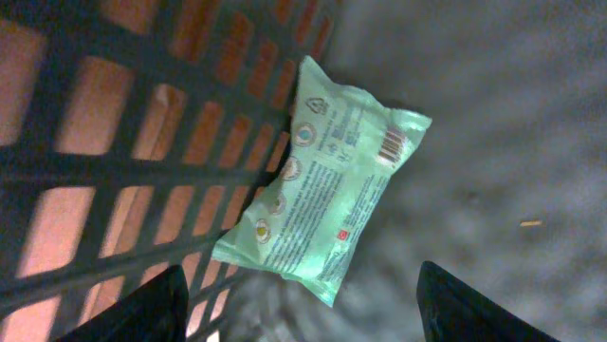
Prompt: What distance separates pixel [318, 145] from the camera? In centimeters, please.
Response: 16.7 cm

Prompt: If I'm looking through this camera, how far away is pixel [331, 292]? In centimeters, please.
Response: 18.8 cm

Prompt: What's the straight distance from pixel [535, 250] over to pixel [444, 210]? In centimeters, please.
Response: 5.2 cm

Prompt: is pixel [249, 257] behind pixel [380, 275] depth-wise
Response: No

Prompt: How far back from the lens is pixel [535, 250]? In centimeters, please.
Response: 17.2 cm

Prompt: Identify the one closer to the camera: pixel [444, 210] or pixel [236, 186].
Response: Pixel [236, 186]

